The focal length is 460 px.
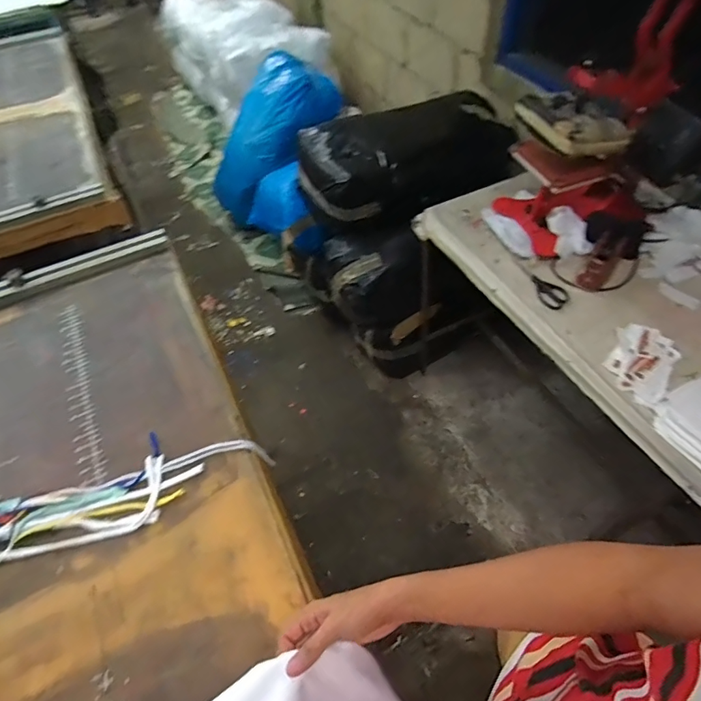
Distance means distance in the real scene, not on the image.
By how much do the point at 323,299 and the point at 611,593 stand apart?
169.4 centimetres

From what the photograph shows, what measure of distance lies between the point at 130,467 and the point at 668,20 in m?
1.524

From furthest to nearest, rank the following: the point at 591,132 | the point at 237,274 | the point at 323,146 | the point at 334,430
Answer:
the point at 237,274 → the point at 334,430 → the point at 323,146 → the point at 591,132

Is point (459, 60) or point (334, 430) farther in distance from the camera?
point (459, 60)

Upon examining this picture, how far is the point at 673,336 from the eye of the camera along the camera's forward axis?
0.963 metres

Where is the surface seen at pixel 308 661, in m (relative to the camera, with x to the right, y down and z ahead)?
(-0.043, 0.328, 0.471)

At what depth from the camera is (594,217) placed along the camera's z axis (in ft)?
3.580

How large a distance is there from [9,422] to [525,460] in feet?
4.659

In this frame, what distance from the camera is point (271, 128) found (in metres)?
2.519

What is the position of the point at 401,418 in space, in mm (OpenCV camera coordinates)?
(206, 276, 1814)

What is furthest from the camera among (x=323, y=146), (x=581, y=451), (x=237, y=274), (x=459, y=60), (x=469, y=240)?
(x=237, y=274)

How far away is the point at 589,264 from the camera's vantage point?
1037 mm

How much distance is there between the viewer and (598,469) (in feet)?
4.498

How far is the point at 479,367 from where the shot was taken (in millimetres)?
1806

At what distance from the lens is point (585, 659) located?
45.9 cm

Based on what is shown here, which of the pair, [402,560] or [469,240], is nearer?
[469,240]

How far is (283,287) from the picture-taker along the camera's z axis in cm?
227.1

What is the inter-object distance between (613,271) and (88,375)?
3.861ft

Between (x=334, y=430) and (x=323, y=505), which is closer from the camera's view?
(x=323, y=505)

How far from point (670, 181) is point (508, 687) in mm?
1061

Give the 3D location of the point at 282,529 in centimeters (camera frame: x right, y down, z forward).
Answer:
(-10.8, 29.0, 73.2)

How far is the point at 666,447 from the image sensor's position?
0.789 metres

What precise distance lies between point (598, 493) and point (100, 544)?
136.8cm
